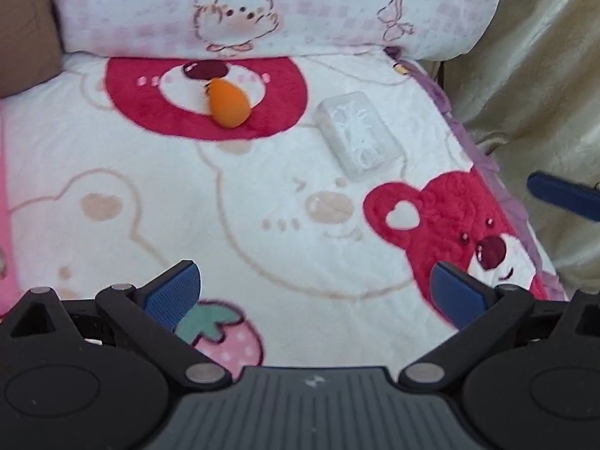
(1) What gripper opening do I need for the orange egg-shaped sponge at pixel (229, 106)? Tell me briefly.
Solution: Something like 0.038 metres.
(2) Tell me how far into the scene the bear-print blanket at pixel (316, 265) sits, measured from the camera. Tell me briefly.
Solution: About 0.321 metres.
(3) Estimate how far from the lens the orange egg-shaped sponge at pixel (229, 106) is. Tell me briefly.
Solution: Close to 0.350 metres.
